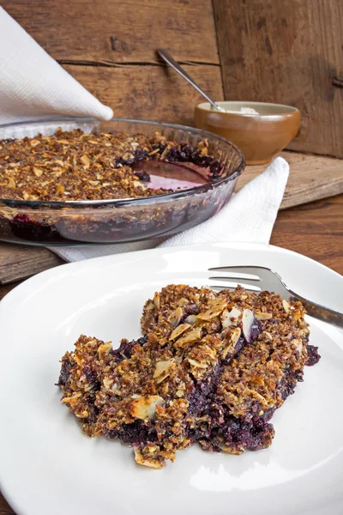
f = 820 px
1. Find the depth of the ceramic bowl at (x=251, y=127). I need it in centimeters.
85.9 cm
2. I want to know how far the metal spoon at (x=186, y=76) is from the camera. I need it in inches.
36.3 in
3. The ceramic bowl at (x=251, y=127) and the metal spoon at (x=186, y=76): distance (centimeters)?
11.3 cm
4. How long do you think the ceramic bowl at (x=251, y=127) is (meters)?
0.107 m
